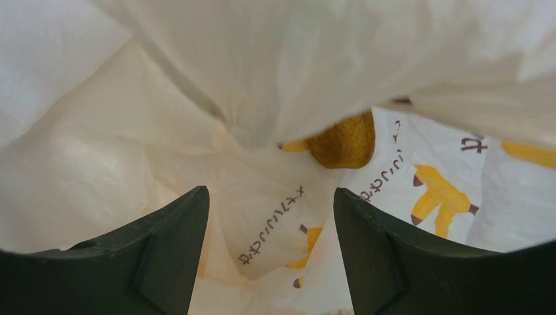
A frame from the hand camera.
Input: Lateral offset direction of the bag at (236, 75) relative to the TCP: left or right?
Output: Left.
